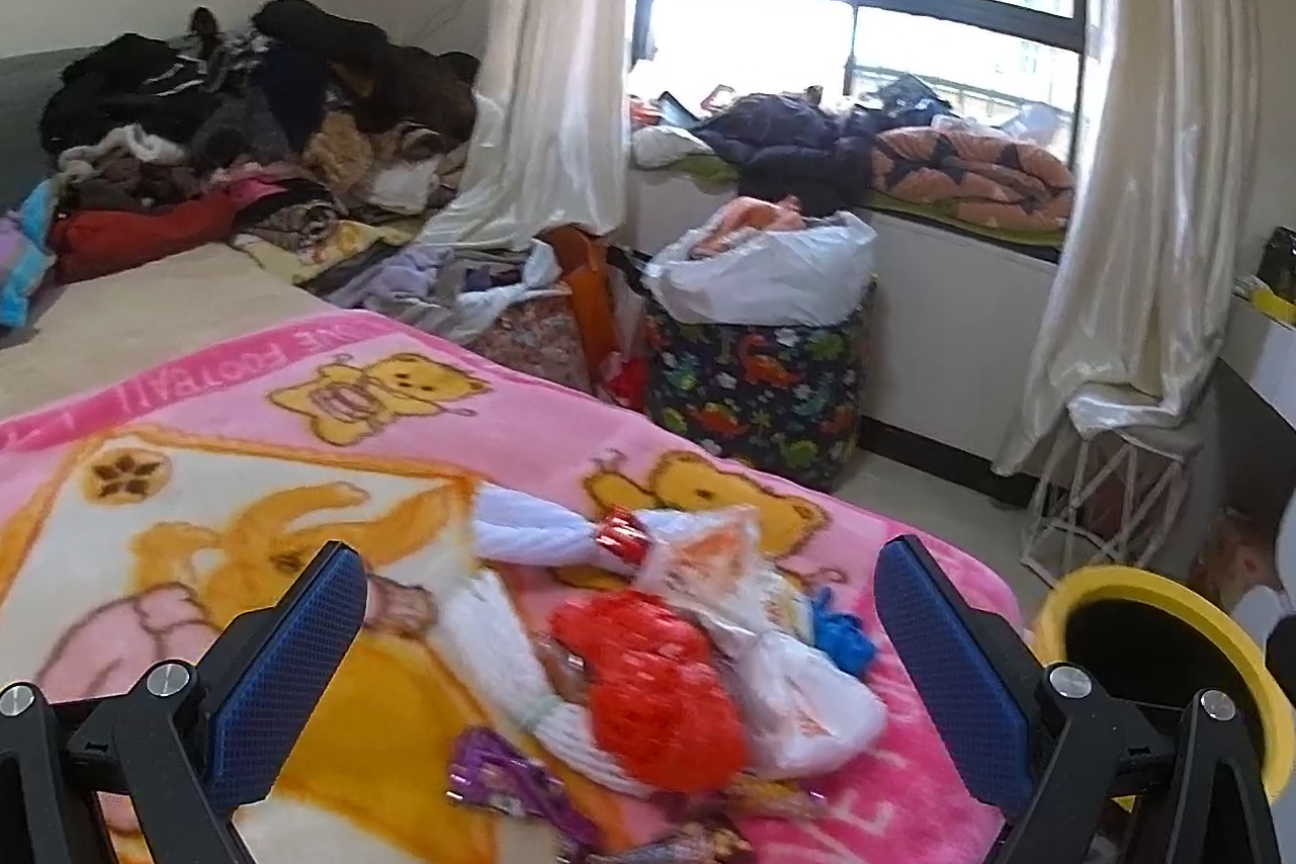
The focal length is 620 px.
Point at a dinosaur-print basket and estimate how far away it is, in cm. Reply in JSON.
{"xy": [767, 398], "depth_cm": 128.6}
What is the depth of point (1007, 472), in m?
1.269
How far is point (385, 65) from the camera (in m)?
1.465
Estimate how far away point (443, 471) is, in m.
0.500
